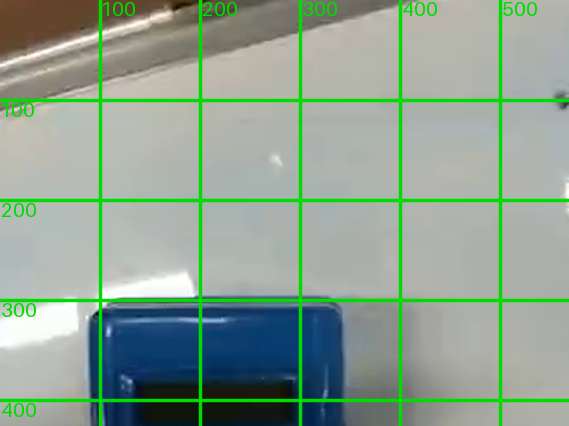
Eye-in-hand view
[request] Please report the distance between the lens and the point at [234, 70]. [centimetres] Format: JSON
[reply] {"result_cm": 17.8}
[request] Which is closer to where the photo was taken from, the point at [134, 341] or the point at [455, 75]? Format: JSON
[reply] {"result": "point at [134, 341]"}
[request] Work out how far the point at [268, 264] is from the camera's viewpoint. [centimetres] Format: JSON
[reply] {"result_cm": 16.8}
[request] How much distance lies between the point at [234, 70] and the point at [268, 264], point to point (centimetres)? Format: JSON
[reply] {"result_cm": 5.1}
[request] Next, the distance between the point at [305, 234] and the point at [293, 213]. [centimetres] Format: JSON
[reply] {"result_cm": 0.6}
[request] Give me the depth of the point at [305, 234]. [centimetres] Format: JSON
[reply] {"result_cm": 16.6}
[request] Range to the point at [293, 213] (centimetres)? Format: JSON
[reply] {"result_cm": 16.8}
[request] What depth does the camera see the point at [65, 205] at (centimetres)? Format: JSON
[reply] {"result_cm": 18.6}
